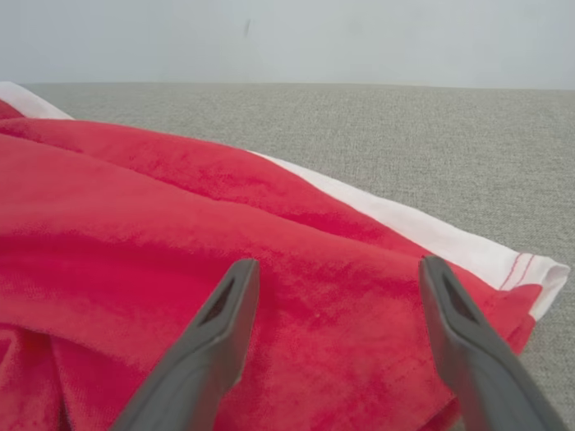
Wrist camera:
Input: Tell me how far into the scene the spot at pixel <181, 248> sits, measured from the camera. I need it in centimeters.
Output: I'd say 12.8 centimeters.
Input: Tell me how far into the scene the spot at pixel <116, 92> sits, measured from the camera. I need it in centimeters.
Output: I'd say 33.5 centimeters.
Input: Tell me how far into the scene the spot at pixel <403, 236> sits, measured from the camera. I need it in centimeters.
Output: I'd say 15.1 centimeters.
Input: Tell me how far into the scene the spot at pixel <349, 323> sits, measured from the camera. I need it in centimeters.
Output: I'd say 12.3 centimeters.
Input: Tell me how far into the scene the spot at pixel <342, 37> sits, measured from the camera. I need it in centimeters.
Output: I'd say 45.7 centimeters.
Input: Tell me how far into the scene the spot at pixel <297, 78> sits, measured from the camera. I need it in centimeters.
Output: I'd say 49.5 centimeters.
